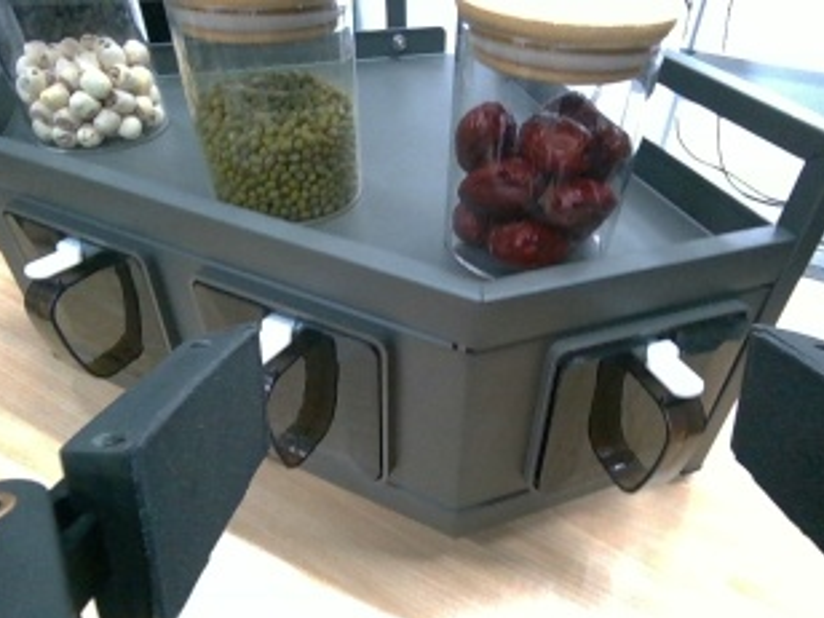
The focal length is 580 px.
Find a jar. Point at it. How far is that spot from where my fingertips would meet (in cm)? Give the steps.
Where the fingertips would meet: at (493, 354), depth ≈ 11.2 cm
Jar: at (557, 57), depth ≈ 15.8 cm
Ahead = object depth - fingertip depth = 15.8 - 11.2 = 4.6 cm
Right of the fingertips ≈ 2.1 cm
Down from the fingertips ≈ -7.8 cm
Straight-line distance = √(ahead² + right² + down²) = √(4.6² + 2.1² + (-7.8)²) = 9.3 cm
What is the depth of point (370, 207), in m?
0.250
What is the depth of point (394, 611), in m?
0.249
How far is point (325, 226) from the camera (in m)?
0.237
